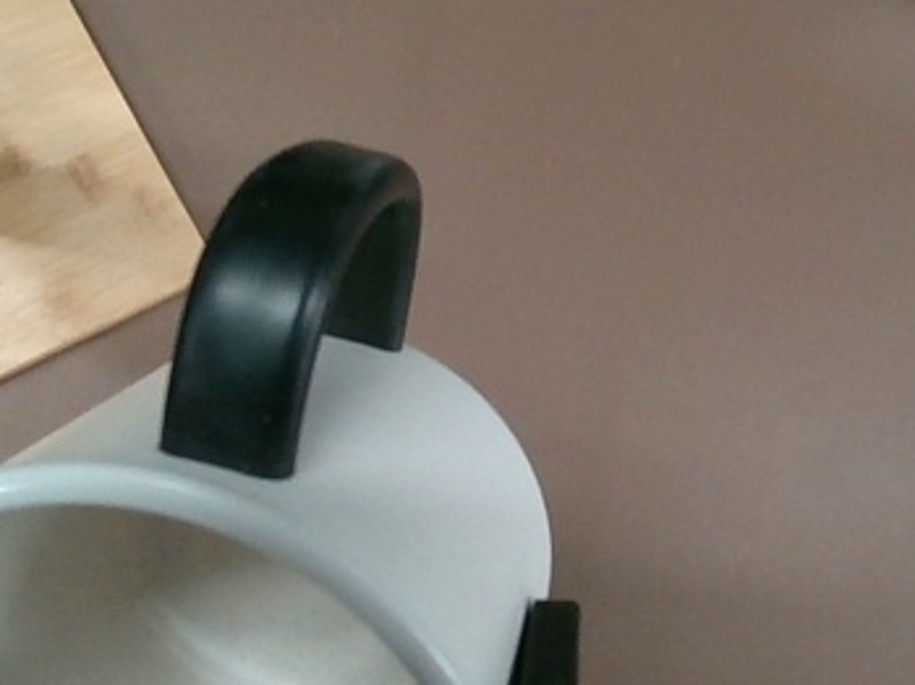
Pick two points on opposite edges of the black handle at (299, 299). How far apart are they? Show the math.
Actual size ≈ 4.1 cm
Endpoints: (256, 473), (339, 143)
Size in pixels = √((339 − 256)² + (473 − 143)²) = 340 px
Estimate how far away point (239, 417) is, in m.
0.110
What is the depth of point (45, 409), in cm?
43.0
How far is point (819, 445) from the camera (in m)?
0.536
